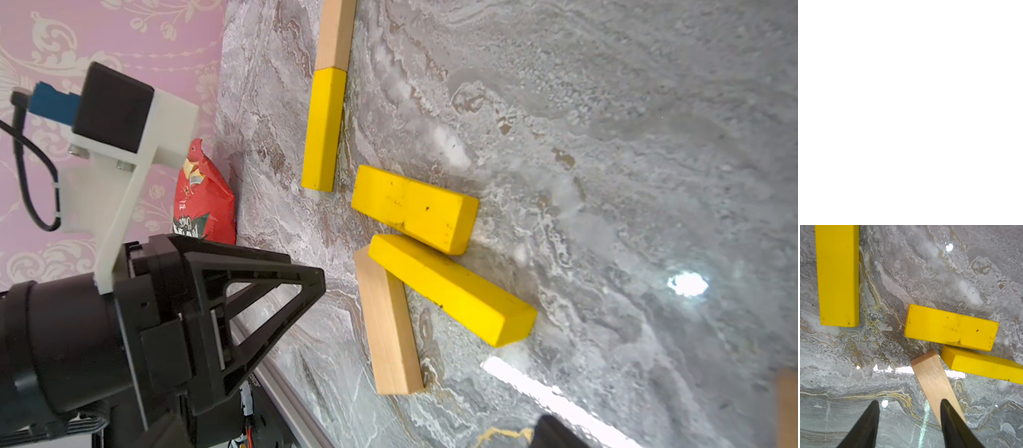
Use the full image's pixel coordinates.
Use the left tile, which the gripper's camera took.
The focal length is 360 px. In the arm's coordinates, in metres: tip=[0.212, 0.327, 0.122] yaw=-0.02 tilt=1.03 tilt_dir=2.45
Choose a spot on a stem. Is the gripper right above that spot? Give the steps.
Stem: pixel (327, 131)
Spot straight below the gripper: (547, 371)
Gap right in the picture ≈ -0.154 m
Gap up in the picture ≈ 0.145 m
Picture right, in the arm's axes = (cos(yaw), sin(yaw)) = (cos(-0.02), sin(-0.02)) = (1.000, -0.020)
Picture up, in the arm's axes = (-sin(yaw), cos(yaw)) = (0.020, 1.000)
Move = gap right × picture right + gap up × picture up = -0.154 × (1.000, -0.020) + 0.145 × (0.020, 1.000) = (-0.151, 0.148) m
New position = tip + move = (0.212, 0.327) + (-0.151, 0.148) = (0.061, 0.475) m
Length of the move = √((-0.151)² + 0.148²) = 0.211 m
Lined up (within 0.02 m)? 0.211 ≥ 0.02, so no
